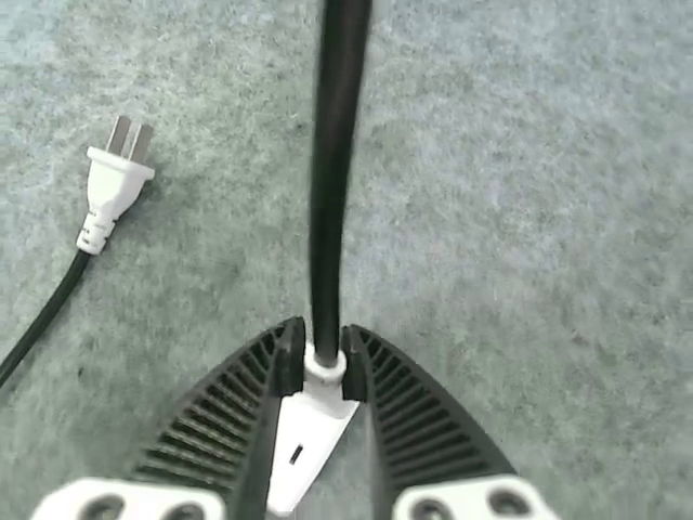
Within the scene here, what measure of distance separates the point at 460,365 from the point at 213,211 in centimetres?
11.7

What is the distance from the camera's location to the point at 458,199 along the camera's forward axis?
0.202 m

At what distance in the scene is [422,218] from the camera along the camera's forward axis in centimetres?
20.1

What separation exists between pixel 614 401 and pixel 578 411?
13mm

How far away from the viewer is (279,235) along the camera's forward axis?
202 mm

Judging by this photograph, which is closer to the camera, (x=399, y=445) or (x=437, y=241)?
(x=399, y=445)

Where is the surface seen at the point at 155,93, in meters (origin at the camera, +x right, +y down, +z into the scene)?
(-0.085, -0.074, 0.226)

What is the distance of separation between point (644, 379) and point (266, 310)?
0.138 metres

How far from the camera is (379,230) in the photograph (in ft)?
0.657

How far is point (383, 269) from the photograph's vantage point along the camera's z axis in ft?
0.640

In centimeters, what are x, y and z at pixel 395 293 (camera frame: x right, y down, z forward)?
(2.1, 1.5, 19.2)

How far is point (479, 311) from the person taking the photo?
0.188m

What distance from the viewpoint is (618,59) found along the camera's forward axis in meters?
0.214

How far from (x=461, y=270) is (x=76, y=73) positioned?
19.6 cm

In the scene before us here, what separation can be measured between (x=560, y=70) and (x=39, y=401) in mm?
253

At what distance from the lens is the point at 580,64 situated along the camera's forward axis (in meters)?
0.216

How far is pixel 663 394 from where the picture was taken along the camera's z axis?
0.169 m

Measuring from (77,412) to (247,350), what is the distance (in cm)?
11.1

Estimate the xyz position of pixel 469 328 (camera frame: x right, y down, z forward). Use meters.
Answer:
(0.049, 0.028, 0.187)

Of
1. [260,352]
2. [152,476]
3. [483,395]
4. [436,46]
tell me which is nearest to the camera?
[152,476]

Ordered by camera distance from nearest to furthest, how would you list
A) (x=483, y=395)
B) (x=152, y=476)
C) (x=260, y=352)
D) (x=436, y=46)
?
1. (x=152, y=476)
2. (x=260, y=352)
3. (x=483, y=395)
4. (x=436, y=46)

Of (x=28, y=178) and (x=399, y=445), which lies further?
(x=28, y=178)

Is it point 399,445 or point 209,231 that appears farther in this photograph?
point 209,231
